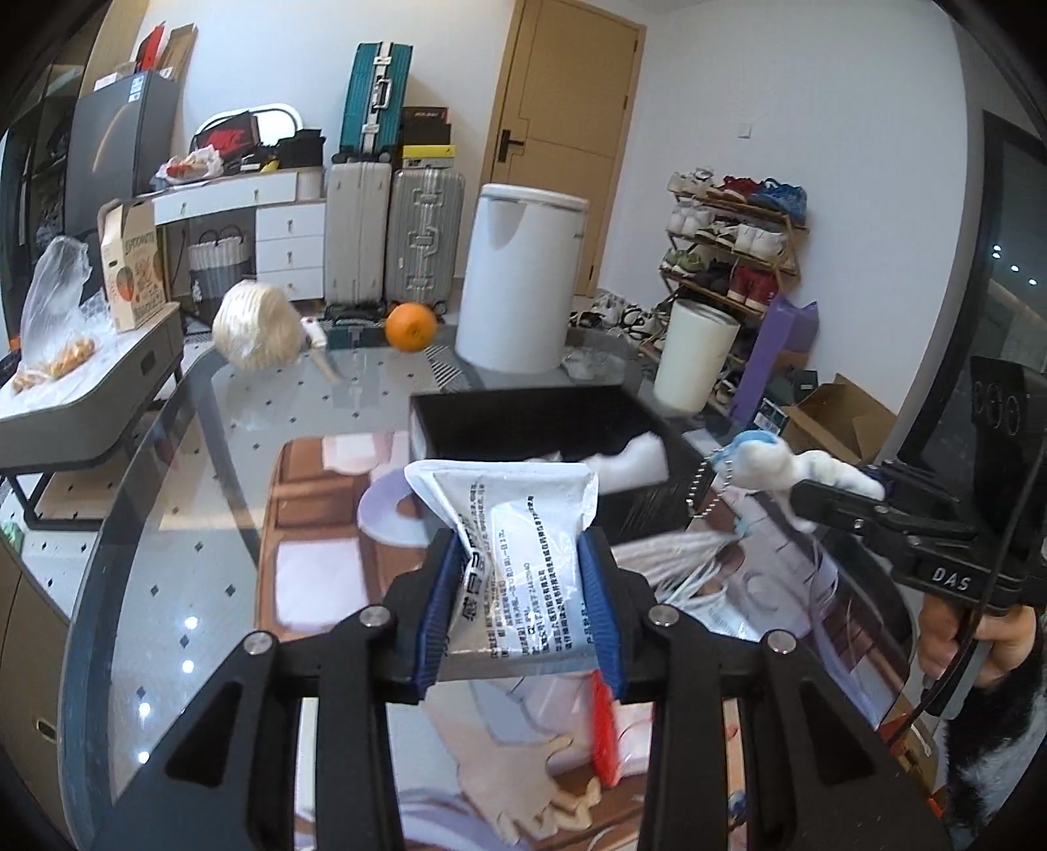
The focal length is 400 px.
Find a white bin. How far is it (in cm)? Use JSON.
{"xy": [525, 249], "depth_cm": 41.2}
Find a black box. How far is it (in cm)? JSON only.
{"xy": [576, 423], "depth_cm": 32.5}
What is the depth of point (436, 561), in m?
0.100
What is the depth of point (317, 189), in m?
1.436
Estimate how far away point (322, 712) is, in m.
0.048
